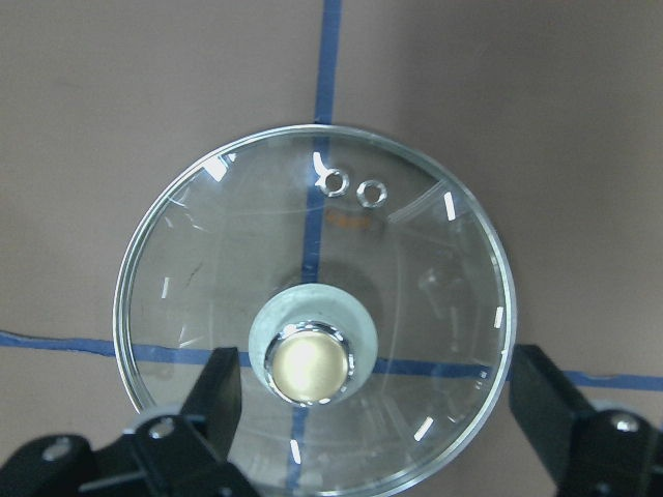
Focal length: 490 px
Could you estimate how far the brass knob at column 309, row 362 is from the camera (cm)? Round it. 22 cm
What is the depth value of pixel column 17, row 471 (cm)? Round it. 9 cm
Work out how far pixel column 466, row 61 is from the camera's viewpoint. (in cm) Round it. 27 cm
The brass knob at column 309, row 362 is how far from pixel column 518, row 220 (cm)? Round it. 15 cm
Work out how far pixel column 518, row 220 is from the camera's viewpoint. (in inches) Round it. 11 in
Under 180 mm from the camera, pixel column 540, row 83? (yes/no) No
